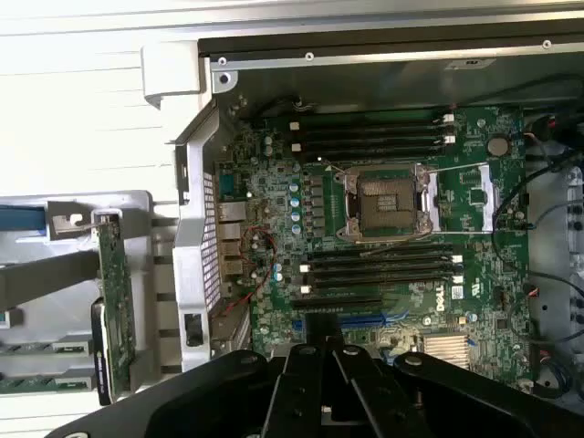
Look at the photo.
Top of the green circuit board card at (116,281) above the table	8 centimeters
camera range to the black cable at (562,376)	36 centimeters
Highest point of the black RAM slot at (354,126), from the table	2 centimeters
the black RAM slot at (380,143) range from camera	36 centimeters
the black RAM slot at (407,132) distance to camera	36 centimeters
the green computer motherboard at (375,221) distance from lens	36 centimeters
